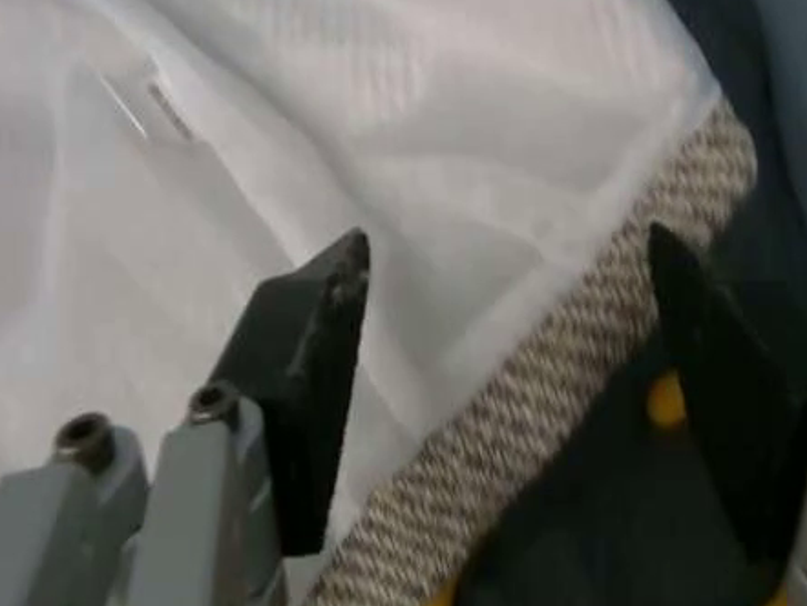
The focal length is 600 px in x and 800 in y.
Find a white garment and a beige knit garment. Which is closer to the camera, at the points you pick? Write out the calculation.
White garment: pixel (179, 57), depth ≈ 17.1 cm
Beige knit garment: pixel (415, 535), depth ≈ 13.7 cm
Comparison: 13.7 < 17.1
Answer: beige knit garment
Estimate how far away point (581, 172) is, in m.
0.15
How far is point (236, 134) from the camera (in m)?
0.16
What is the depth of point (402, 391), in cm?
14.2
